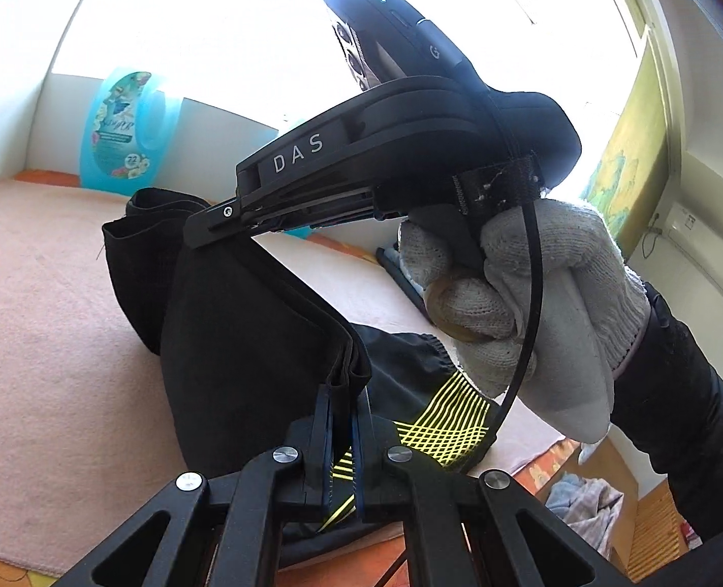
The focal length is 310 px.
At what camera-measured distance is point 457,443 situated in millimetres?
299

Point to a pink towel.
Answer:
(33, 301)

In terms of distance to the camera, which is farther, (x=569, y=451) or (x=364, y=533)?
(x=569, y=451)

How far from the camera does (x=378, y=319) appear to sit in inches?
19.42

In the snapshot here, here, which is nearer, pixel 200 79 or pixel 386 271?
pixel 200 79

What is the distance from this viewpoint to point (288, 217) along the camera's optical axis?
0.122 meters

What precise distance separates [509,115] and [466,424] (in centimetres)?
34.0

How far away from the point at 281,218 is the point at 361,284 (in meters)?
0.465

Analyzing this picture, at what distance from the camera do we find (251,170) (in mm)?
106

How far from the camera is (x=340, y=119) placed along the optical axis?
0.265 feet

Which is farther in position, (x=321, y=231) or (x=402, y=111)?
(x=321, y=231)

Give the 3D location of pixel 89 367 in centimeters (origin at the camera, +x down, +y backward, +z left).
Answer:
(5.2, -16.1, 20.1)

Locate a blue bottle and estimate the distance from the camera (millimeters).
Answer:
(120, 127), 329 millimeters

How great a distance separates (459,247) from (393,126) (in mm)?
50

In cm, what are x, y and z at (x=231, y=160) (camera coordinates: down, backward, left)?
(-25.8, -52.2, 24.3)

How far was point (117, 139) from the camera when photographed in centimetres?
33.7

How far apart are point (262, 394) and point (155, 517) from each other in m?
0.086

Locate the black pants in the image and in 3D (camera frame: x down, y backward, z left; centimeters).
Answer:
[247,341], at (2.1, -13.0, 5.0)

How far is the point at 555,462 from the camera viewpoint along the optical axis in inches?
16.40

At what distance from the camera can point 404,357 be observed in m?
0.364
